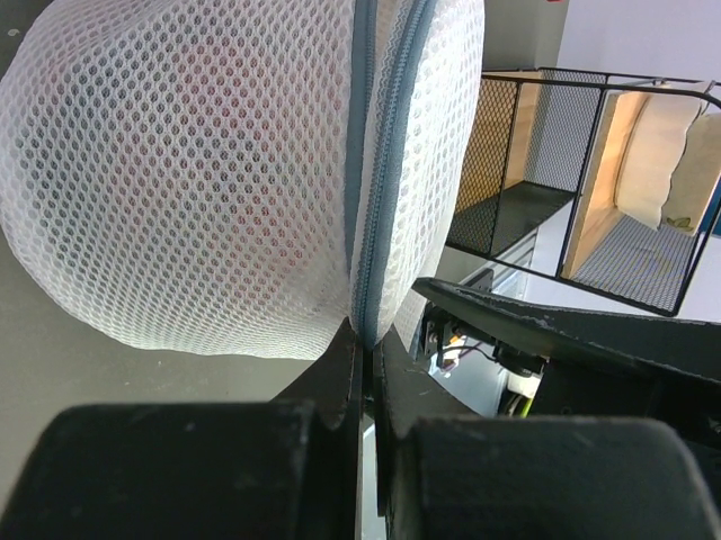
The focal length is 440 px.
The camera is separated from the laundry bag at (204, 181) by 0.137 metres.
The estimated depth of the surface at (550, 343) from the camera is 0.158 metres.
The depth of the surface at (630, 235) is 0.468 metres.
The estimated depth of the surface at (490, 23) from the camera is 0.471 metres.
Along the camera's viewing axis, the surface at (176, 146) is 0.135 metres out.
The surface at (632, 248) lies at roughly 0.459 metres from the camera.
